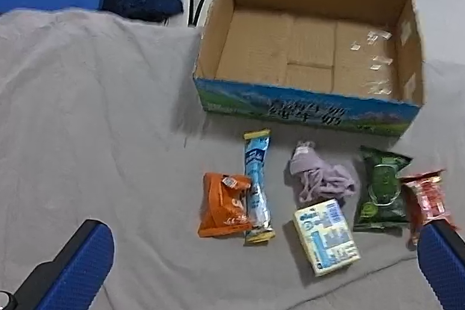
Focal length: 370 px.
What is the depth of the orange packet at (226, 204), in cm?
54.0
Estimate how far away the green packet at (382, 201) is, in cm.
55.5
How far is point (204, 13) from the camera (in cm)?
115.3
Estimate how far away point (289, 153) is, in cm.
57.9
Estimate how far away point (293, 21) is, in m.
0.704
